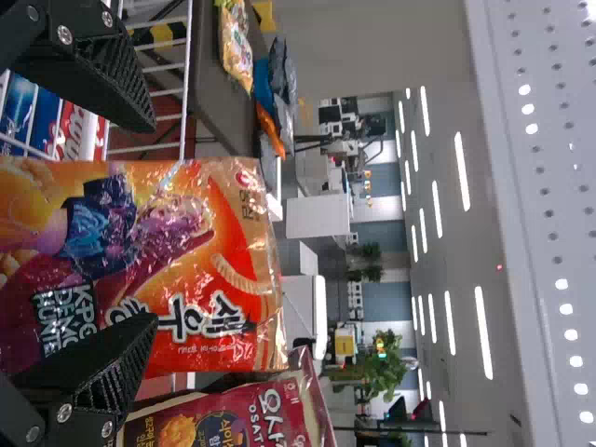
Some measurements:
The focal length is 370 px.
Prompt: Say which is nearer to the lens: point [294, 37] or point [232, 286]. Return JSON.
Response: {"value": "point [232, 286]"}

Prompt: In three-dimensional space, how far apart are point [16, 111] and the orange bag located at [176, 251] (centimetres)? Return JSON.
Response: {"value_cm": 19.7}

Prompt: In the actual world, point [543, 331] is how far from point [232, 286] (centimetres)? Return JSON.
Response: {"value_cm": 20.8}

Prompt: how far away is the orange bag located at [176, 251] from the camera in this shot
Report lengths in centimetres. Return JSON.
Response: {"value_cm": 24.7}

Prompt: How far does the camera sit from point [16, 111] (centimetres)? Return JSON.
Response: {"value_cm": 30.2}

